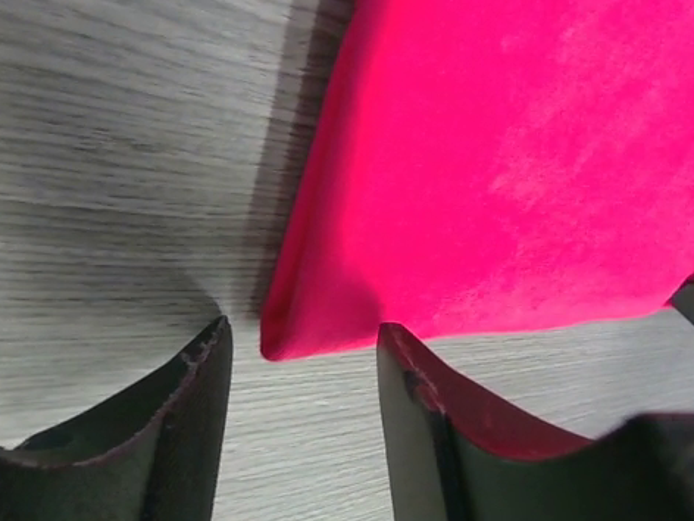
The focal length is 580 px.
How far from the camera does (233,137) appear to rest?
0.417 ft

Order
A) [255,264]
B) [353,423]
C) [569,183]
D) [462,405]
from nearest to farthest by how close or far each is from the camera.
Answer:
[462,405] < [255,264] < [569,183] < [353,423]

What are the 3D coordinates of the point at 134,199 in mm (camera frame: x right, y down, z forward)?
(-45, -13, 121)

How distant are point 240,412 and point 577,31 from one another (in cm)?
13.9

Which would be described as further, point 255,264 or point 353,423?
point 353,423

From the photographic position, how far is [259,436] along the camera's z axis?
0.181m

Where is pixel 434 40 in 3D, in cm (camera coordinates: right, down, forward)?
(1.9, -4.8, 12.8)

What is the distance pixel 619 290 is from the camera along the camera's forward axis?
23.3 cm

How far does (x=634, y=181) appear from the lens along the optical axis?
197mm

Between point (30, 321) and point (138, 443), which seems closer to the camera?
point (138, 443)

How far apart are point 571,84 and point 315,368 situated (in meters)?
0.110

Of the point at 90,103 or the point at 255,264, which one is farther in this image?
the point at 255,264

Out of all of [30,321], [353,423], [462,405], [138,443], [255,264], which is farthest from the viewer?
[353,423]

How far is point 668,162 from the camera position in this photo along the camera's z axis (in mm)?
203

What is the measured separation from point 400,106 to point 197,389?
7.6cm

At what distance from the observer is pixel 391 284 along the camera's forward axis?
159 millimetres

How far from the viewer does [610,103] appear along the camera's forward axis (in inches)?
6.69

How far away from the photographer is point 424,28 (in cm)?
12.5

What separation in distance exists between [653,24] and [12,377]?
187 millimetres

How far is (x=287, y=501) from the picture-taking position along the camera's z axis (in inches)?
8.14

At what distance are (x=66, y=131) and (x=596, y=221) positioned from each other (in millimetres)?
164

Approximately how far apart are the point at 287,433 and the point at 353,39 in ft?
0.406

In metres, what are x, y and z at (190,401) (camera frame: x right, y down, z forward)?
(-0.026, 0.023, 0.093)
